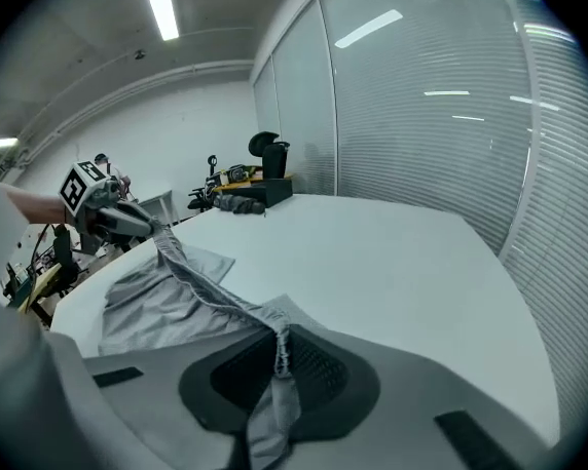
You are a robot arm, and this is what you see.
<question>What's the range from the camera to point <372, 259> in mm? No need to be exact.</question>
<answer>257 mm</answer>
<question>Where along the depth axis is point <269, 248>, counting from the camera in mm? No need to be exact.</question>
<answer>315 mm</answer>
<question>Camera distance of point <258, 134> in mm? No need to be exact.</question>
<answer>865 mm</answer>
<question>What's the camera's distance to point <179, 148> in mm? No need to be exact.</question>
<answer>2181 mm</answer>
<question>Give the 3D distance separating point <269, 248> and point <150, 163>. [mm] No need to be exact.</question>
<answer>3303 mm</answer>
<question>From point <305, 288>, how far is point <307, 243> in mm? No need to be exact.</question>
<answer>126 mm</answer>
